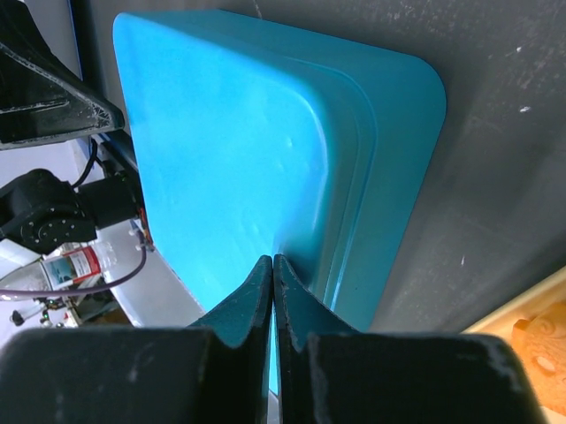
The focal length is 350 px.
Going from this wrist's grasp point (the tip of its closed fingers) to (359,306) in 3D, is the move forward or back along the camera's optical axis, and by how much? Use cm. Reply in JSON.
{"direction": "forward", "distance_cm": 4.0}

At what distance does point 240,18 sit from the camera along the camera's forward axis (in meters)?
0.200

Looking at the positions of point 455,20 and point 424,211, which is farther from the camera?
point 424,211

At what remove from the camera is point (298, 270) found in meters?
0.140

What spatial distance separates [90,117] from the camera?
23.5 centimetres

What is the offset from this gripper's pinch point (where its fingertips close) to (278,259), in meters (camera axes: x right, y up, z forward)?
(0.002, 0.003, -0.016)

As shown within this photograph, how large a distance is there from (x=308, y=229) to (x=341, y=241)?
1.7 cm

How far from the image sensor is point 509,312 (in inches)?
5.58

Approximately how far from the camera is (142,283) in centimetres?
65.0

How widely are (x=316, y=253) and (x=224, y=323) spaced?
0.193 feet

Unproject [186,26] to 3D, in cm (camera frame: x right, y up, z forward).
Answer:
(-4.7, 9.2, 16.8)

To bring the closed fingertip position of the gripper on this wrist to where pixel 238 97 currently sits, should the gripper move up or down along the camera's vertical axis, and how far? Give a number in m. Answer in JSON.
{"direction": "up", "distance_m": 0.065}

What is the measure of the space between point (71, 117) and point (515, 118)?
257mm

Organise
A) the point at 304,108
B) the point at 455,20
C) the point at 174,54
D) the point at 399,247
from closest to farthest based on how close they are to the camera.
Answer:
the point at 304,108
the point at 455,20
the point at 174,54
the point at 399,247

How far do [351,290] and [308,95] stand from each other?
0.098m

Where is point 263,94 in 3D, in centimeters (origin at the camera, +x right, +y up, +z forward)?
(-0.7, 4.2, 12.1)

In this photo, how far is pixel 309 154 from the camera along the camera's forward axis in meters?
0.112

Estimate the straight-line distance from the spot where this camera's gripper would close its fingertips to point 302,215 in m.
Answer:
0.033

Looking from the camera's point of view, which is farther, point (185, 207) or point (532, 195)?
point (185, 207)

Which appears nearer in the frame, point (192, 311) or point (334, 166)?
point (334, 166)

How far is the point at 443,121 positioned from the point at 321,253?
3.10 inches

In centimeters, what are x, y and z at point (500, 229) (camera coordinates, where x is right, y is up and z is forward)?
(9.2, -0.6, 14.5)

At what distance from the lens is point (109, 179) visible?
0.449m

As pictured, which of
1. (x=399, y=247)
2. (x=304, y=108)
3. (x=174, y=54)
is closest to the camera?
(x=304, y=108)

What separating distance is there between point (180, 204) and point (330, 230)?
4.94 inches

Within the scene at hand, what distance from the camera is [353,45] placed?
155 mm

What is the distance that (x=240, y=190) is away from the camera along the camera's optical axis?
15.5cm
